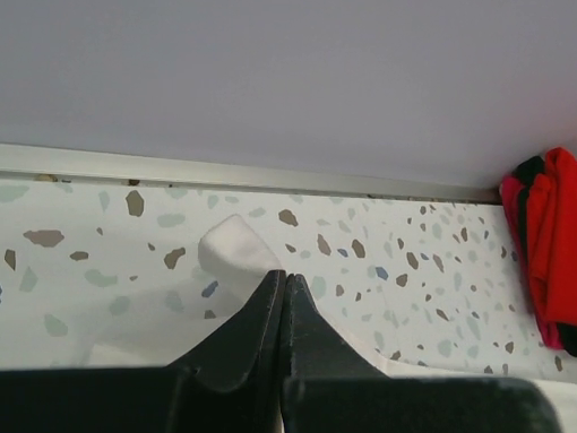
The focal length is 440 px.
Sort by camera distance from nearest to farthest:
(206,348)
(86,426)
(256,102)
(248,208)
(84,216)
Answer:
(86,426), (206,348), (84,216), (256,102), (248,208)

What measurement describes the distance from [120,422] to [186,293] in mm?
284

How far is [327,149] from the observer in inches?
16.24

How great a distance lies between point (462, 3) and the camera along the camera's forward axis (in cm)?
27.1

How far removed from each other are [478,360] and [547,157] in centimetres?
28.9

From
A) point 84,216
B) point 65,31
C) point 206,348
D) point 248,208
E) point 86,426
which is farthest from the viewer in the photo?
point 248,208

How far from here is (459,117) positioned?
16.20 inches

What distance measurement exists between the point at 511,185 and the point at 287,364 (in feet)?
1.955

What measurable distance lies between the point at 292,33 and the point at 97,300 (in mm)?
202

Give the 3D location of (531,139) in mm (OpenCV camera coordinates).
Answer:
(288, -91, 506)

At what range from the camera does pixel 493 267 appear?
0.520m

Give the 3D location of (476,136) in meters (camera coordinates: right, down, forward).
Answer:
(0.202, -0.086, 0.461)

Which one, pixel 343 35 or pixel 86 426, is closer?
pixel 86 426

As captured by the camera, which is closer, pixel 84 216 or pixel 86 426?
pixel 86 426

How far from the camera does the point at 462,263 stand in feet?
1.600

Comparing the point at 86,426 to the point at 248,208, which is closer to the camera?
the point at 86,426

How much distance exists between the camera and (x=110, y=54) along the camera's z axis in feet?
0.824

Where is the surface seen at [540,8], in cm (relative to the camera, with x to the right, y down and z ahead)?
(17.3, -14.3, 28.9)

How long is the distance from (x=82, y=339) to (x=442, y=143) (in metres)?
0.378

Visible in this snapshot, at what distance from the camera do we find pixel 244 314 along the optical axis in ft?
0.344

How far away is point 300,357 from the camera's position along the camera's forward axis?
0.079 meters

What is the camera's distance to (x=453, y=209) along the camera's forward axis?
52.6 cm

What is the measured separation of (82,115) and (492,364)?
43.5 centimetres
